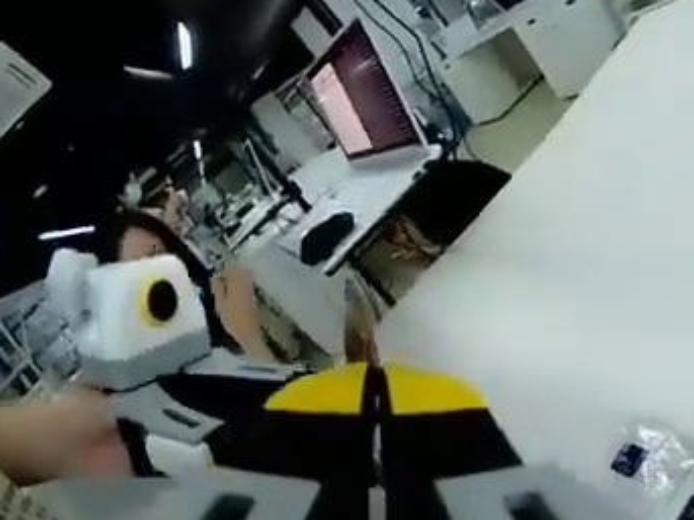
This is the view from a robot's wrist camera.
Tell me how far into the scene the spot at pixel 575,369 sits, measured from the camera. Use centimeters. 31.1 centimeters
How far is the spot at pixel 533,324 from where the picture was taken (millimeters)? 393 millimeters
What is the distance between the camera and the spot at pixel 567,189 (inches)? 20.7 inches
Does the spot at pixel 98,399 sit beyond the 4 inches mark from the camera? Yes
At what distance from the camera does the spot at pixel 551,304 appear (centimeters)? 39.3 centimeters
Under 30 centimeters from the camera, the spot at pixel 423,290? No
